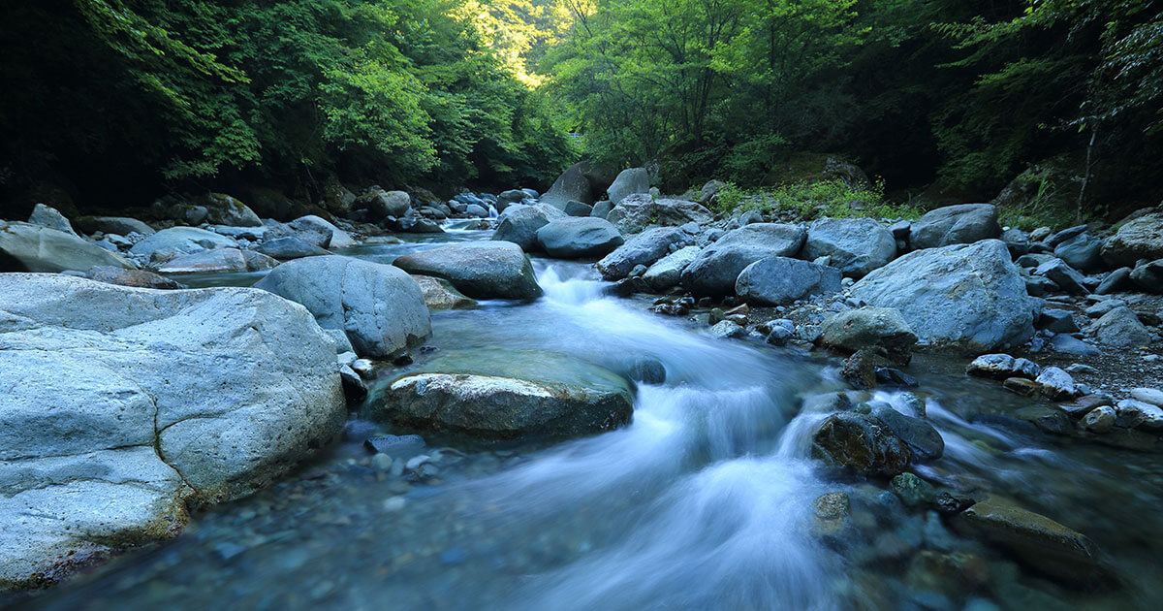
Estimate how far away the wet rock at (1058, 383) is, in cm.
333.6
